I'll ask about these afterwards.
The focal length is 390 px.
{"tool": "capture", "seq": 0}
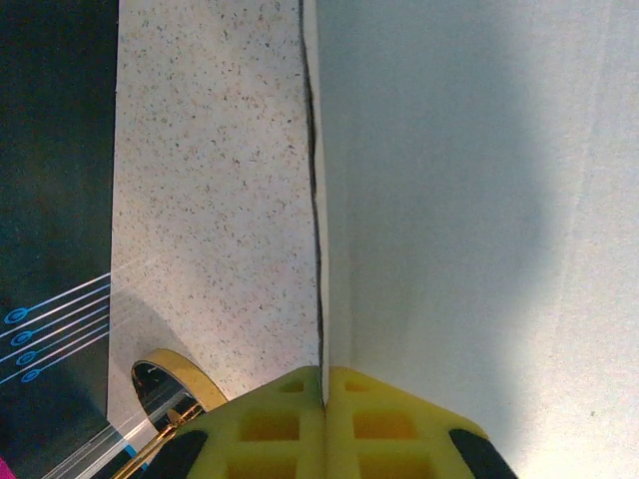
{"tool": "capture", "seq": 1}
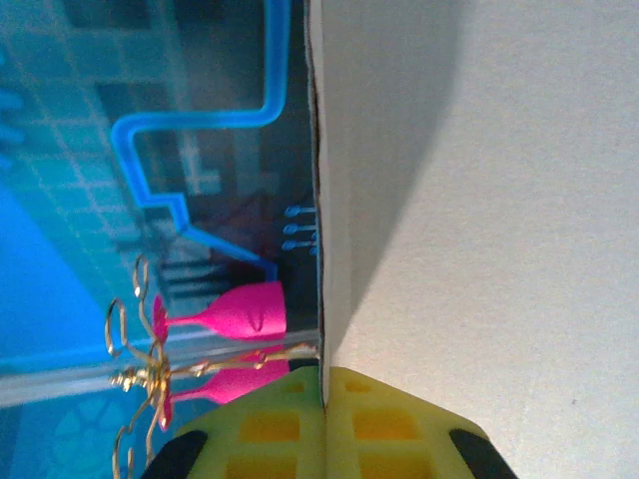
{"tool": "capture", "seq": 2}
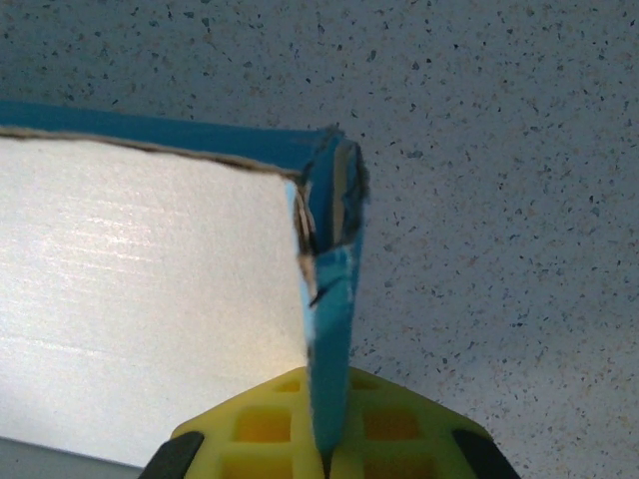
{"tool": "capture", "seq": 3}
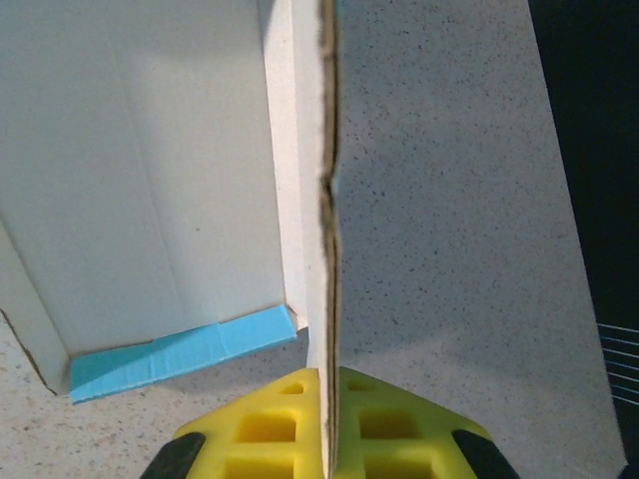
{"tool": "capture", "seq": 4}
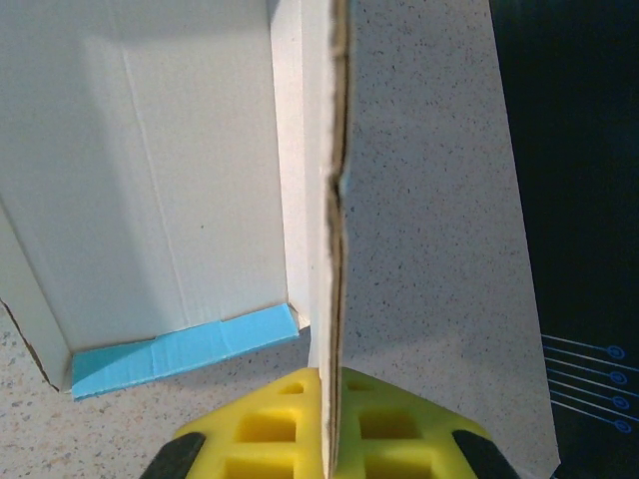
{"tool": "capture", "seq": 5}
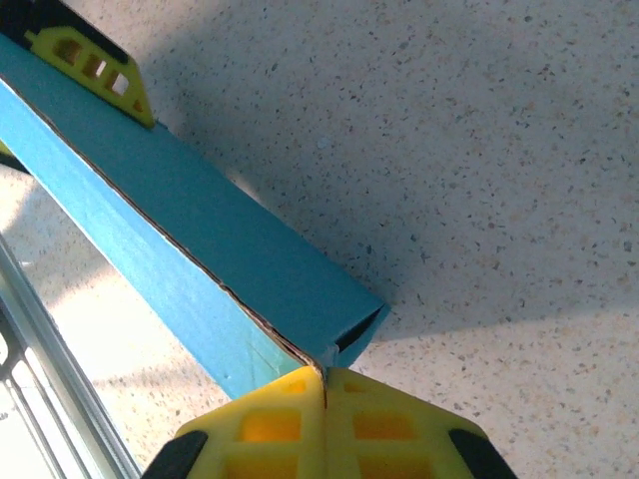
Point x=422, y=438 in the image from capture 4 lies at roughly 62 mm from the camera.
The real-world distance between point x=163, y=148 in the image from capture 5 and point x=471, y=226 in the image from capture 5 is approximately 164 mm.
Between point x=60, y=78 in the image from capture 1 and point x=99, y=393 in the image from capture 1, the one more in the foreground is point x=60, y=78 in the image from capture 1.
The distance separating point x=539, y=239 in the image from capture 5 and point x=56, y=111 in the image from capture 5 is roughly 219 mm.
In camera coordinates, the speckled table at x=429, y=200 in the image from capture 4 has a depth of 385 mm.
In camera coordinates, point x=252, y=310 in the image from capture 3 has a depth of 246 mm.
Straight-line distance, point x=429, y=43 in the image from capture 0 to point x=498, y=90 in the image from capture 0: 33 mm.
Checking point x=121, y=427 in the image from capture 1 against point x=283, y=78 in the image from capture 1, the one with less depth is point x=283, y=78 in the image from capture 1.
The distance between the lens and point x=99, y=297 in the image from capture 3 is 210 mm.
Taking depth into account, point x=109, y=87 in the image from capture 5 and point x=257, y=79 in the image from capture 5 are 98 mm apart.
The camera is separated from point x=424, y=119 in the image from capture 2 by 176 mm.
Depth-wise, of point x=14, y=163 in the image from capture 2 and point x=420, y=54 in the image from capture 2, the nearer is point x=14, y=163 in the image from capture 2.
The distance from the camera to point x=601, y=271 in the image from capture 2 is 203 mm.
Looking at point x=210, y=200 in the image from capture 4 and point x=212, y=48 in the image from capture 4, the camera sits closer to point x=212, y=48 in the image from capture 4.
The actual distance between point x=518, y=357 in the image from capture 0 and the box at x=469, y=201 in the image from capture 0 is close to 82 mm.
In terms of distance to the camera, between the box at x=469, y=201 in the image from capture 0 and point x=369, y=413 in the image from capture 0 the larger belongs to the box at x=469, y=201 in the image from capture 0.
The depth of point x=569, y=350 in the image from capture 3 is 466 mm.
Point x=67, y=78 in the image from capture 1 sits 290 mm from the camera.
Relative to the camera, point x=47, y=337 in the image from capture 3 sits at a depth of 204 mm.
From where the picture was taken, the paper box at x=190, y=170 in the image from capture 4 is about 206 mm away.
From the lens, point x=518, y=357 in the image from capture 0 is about 189 mm away.
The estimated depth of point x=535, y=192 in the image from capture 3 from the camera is 421 mm.
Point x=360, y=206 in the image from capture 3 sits 314 mm from the camera.
